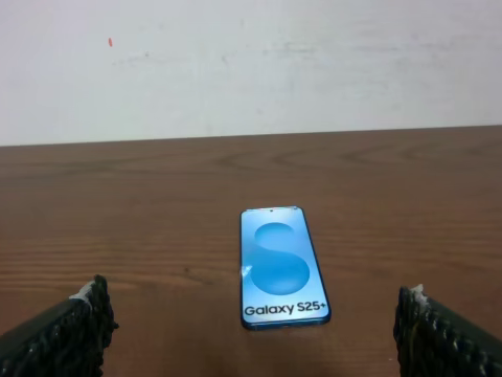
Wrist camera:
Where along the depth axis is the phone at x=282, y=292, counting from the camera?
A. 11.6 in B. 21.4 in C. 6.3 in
A

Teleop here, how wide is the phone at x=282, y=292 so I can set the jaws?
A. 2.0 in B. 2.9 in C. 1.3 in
B

